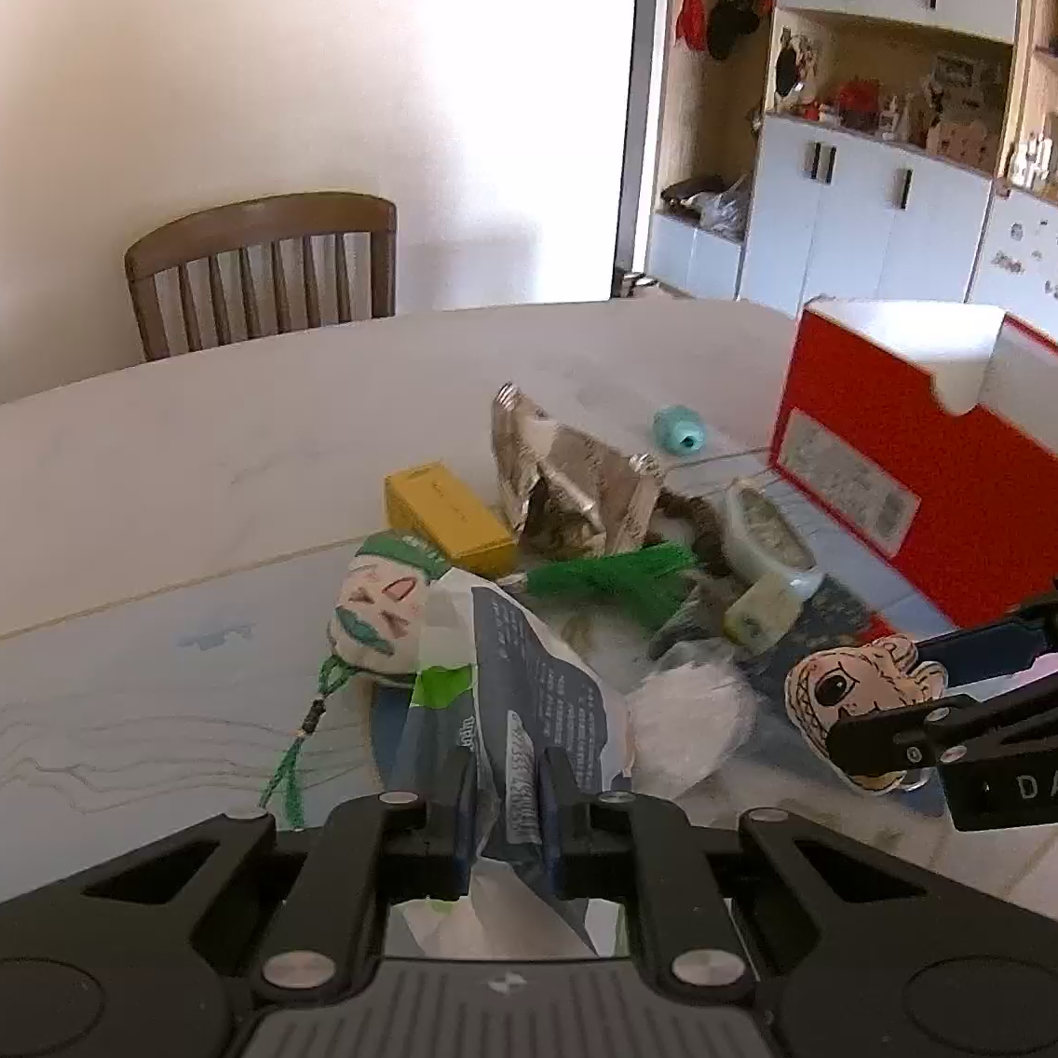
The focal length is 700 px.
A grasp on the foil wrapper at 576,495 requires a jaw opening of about 8 cm.
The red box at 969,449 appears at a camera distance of 27 cm.
